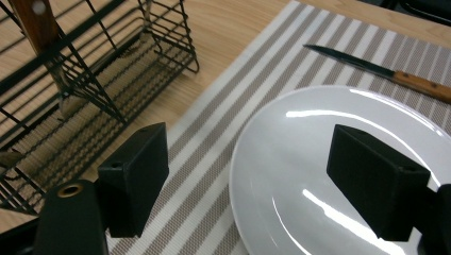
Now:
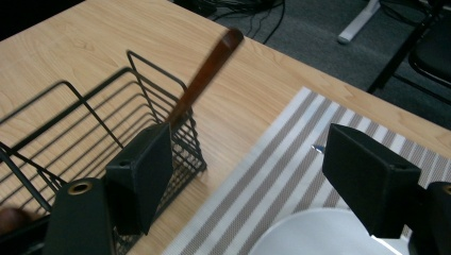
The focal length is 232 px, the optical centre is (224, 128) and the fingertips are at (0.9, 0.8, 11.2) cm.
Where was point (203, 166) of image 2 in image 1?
[195, 66]
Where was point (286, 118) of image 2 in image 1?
[276, 26]
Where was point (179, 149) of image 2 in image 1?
[166, 47]
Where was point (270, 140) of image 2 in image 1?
[261, 44]
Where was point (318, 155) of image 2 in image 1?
[310, 52]
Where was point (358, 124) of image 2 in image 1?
[349, 27]
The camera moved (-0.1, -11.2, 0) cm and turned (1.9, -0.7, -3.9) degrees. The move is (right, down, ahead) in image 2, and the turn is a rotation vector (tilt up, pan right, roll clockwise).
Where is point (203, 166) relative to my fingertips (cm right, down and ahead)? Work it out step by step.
Same point in image 1: (195, 66)
Lens distortion: small
With the camera's turn undone = (195, 66) rotated by (-1.9, 0.7, 3.9) degrees = (202, 73)
Parallax in y = 73 − 166 = -93 px
Pixels from centre = 73 − 128 = -55 px
Depth = (focal length × move down − pixels from centre × move ahead) / parallax = (232 × (-11.2) − (-55) × 0) / (-93) = (-2598.4 − 0) / (-93) = -2598.4 / (-93) = 27.9 cm
Right of the camera = (x − centre x) × depth / focal length = (203 − 224) × 27.9 / 232 = -2.5 cm
Down from the camera = (y − centre y) × depth / focal length = (166 − 128) × 27.9 / 232 = 4.6 cm
From the fingertips = (right, down, depth) − fingertips = (-2.5, 4.6, 27.9) − (0.9, 0.8, 11.2) = (-3.4, 3.8, 16.7) cm
Between the fingers? no
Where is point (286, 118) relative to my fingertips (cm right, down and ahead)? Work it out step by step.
Same point in image 1: (276, 26)
Lens distortion: small
With the camera's turn undone = (276, 26) rotated by (-1.9, 0.7, 3.9) degrees = (285, 39)
Parallax in y = 39 − 118 = -79 px
Pixels from centre = 39 − 128 = -89 px
Depth = (focal length × move down − pixels from centre × move ahead) / parallax = (232 × (-11.2) − (-89) × 0) / (-79) = (-2598.4 − 0) / (-79) = -2598.4 / (-79) = 32.9 cm
Right of the camera = (x − centre x) × depth / focal length = (286 − 224) × 32.9 / 232 = 8.8 cm
Down from the camera = (y − centre y) × depth / focal length = (118 − 128) × 32.9 / 232 = -1.4 cm
From the fingertips = (right, down, depth) − fingertips = (8.8, -1.4, 32.9) − (0.9, 0.8, 11.2) = (7.9, -2.2, 21.7) cm
Between the fingers? no
